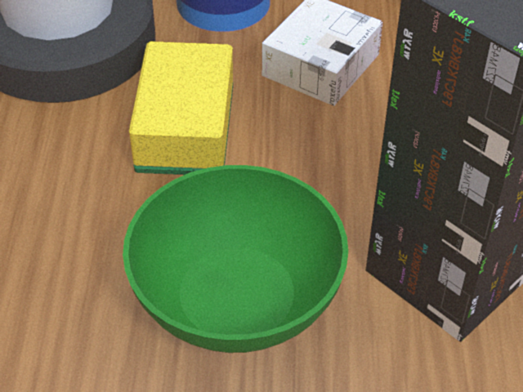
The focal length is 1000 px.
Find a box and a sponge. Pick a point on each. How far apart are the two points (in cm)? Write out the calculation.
Box: at (321, 49), depth ≈ 66.1 cm
Sponge: at (182, 108), depth ≈ 61.2 cm
Difference in the image plane ≈ 9.8 cm
Depth difference = 66.1 - 61.2 = 4.9 cm
Straight-line distance = √(difference in the image plane² + depth difference²) = √(9.8² + 4.9²) = 11.0 cm
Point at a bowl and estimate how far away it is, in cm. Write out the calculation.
Location: (235, 257)
Edge pixels: (123, 258), (347, 258)
Size in pixels = 347 - 123 = 224 px
Real size ≈ 11.7 cm
Distance from the camera = focal length · real size / size in pixels = 1000 · 11.7 / 224 = 52.2 cm
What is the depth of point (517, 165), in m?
0.448
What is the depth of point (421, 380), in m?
0.526
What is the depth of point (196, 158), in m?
0.612
